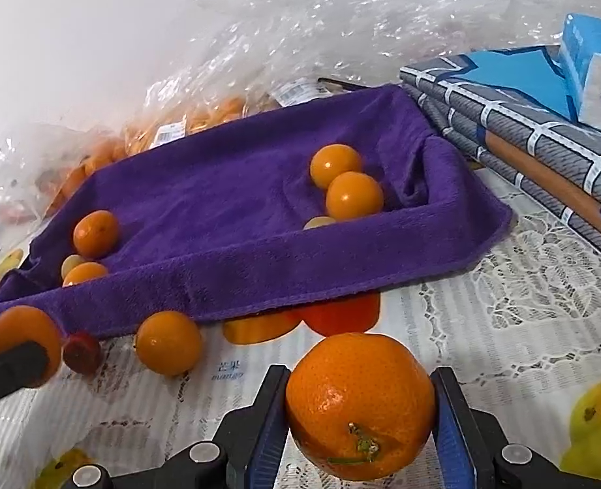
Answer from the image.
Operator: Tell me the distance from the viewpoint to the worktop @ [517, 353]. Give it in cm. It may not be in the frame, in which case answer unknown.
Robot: The worktop @ [517, 353] sits about 13.9 centimetres away.
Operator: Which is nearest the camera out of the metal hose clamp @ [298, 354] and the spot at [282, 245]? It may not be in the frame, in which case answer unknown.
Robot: unknown
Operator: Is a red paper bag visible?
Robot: no
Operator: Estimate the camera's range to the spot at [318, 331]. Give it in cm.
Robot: Maybe 18.3 centimetres.
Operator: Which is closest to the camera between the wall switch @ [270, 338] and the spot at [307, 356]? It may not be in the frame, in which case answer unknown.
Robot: unknown
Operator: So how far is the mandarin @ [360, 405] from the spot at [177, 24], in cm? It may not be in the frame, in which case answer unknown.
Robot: They're about 52.6 centimetres apart.
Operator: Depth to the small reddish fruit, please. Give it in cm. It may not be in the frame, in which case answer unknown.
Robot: Depth: 20.1 centimetres.
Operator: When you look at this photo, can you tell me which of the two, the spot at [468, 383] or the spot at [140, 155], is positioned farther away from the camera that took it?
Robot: That would be the spot at [140, 155].
